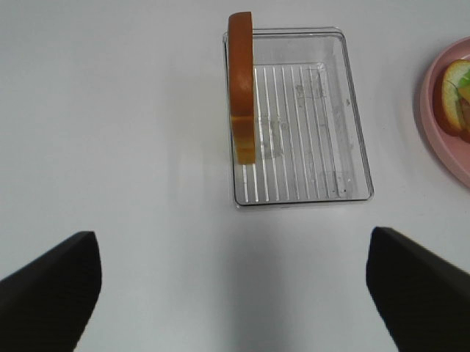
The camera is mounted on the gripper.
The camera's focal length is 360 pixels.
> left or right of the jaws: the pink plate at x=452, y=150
It's right for the pink plate at x=452, y=150.
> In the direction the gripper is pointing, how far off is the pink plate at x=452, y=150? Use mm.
281 millimeters ahead.
